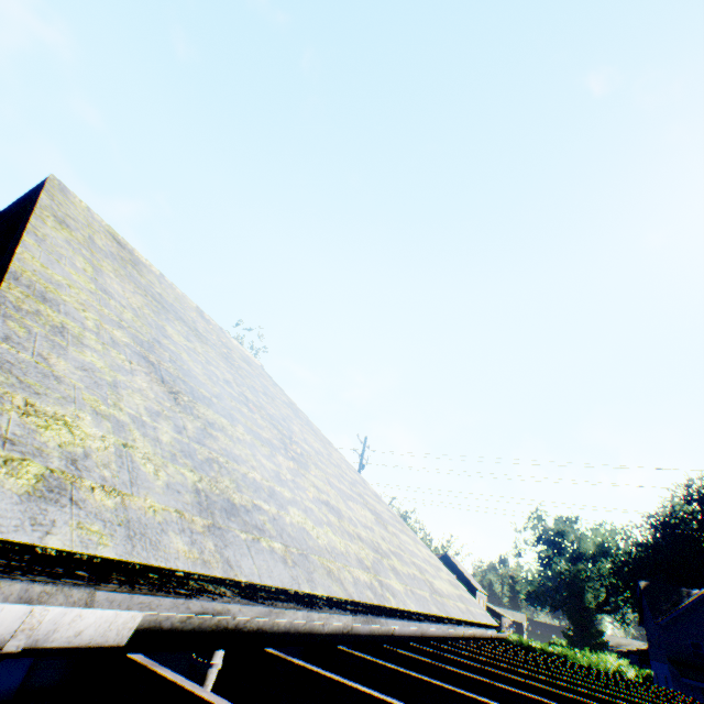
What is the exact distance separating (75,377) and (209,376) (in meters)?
2.28

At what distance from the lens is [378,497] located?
27.8ft

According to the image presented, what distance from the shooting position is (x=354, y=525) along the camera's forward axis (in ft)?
14.2

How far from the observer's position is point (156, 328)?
3818 millimetres

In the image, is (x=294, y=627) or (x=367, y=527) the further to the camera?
(x=367, y=527)

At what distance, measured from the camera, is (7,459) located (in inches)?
44.7

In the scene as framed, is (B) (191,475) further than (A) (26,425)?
Yes

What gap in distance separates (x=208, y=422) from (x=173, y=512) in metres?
1.32

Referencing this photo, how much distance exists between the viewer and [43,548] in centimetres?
102

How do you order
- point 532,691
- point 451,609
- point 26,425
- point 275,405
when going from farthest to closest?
point 275,405 > point 451,609 > point 532,691 > point 26,425

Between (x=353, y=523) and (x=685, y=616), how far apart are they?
176 ft

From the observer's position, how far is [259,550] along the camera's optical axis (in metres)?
1.99

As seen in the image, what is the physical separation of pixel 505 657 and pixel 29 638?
6.07 meters

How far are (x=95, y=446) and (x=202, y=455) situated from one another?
2.81 ft

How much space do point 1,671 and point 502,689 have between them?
2888 mm

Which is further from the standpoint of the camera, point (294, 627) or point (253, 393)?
point (253, 393)

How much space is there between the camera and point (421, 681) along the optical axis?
2.06 metres

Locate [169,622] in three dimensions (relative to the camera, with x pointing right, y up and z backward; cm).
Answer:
(-59, -88, -115)

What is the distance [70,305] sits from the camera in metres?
2.45

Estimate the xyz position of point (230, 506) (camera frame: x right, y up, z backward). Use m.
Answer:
(-0.73, -0.93, -2.11)

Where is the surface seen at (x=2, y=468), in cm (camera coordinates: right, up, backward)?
(-109, -36, -110)

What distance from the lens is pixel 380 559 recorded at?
159 inches

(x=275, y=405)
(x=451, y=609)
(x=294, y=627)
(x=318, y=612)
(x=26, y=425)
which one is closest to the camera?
(x=26, y=425)
